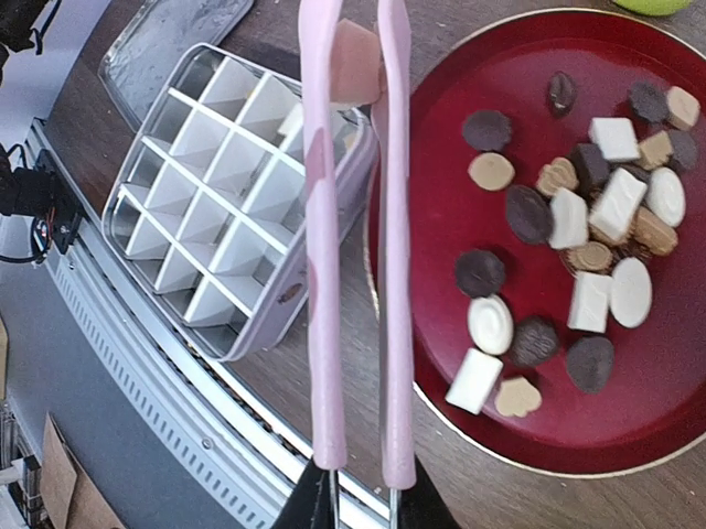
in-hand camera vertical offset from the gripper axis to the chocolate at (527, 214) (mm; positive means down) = -32
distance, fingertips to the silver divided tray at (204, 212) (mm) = 214
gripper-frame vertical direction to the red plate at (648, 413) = down
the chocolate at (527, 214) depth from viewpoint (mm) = 199
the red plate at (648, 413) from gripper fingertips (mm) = 216
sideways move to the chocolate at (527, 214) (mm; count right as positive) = 95
